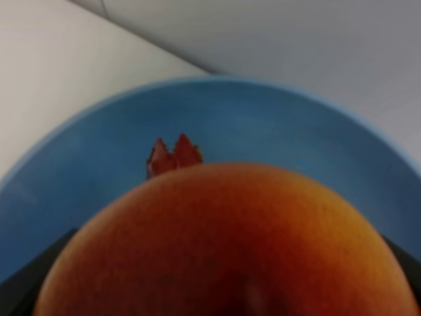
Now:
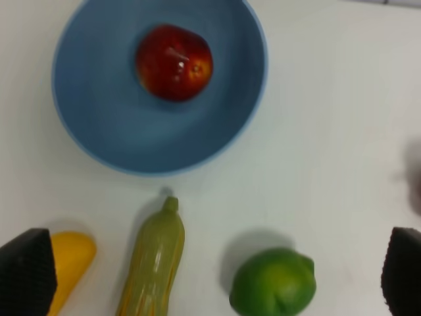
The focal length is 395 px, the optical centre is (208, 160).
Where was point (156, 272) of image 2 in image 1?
out of view
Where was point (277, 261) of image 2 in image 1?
out of view
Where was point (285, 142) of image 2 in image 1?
out of view
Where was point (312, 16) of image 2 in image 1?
out of view
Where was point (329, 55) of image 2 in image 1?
out of view
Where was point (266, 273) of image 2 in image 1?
out of view
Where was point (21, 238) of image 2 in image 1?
on the gripper
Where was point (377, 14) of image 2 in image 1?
out of view
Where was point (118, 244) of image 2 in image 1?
out of view
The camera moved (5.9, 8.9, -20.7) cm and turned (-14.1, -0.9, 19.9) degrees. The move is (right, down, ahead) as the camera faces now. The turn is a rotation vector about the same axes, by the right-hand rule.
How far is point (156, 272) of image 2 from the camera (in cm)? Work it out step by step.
Same point in image 1: out of view, so can't triangulate
Depth by eye ~ 39.2 cm
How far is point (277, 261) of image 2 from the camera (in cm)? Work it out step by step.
Same point in image 1: out of view, so can't triangulate
Depth by eye ~ 36.0 cm
